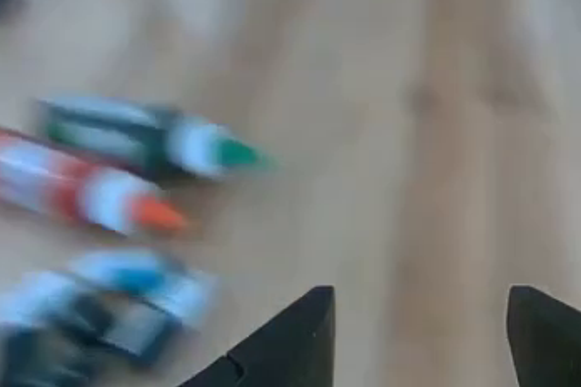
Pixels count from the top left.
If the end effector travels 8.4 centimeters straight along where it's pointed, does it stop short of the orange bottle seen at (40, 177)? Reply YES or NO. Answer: YES.
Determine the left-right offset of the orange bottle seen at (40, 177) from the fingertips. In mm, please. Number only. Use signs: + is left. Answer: +163
